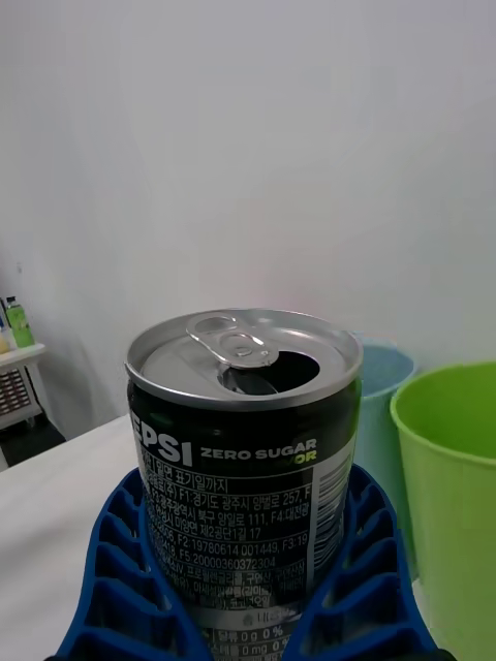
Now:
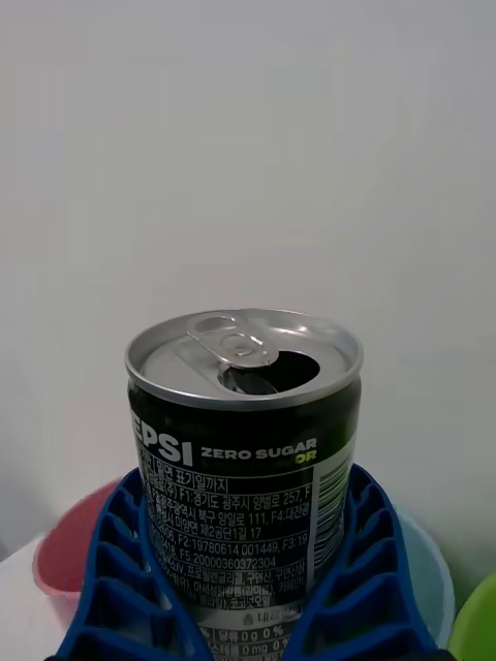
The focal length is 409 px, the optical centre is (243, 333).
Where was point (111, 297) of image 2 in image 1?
[240, 219]
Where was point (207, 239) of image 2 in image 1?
[309, 180]
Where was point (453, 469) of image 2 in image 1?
[441, 329]
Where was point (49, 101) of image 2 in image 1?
[215, 83]
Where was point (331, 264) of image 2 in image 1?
[382, 198]
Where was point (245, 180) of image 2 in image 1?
[337, 143]
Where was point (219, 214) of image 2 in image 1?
[319, 164]
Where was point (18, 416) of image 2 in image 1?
[155, 309]
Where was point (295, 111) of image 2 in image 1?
[370, 102]
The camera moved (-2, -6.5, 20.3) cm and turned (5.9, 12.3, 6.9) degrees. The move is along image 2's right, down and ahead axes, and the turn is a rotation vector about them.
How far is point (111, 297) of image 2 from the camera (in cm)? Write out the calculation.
Same point in image 1: (240, 219)
Lens distortion: small
Corrected for the turn = (240, 219) rotated by (-5.9, -12.3, -6.9) degrees = (141, 267)
Shift in x = 141 - 111 = 30 px
Pixels from centre = 141 - 243 = -102 px
Depth = (focal length * move right - pixels from centre * move ahead) / shift = (409 * (-2) - (-102) * 20.3) / 30 = (-818 - (-2070.6)) / 30 = 1252.6 / 30 = 41.8 cm
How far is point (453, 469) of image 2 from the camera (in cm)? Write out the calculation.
Same point in image 1: (441, 329)
Lens distortion: small
Corrected for the turn = (441, 329) rotated by (-5.9, -12.3, -6.9) degrees = (342, 353)
Shift in y = 353 - 469 = -116 px
Pixels from centre = 353 - 333 = 20 px
Depth = (focal length * move down - pixels from centre * move ahead) / shift = (409 * (-6.5) - 20 * 20.3) / (-116) = (-2658.5 - 406) / (-116) = -3064.5 / (-116) = 26.4 cm
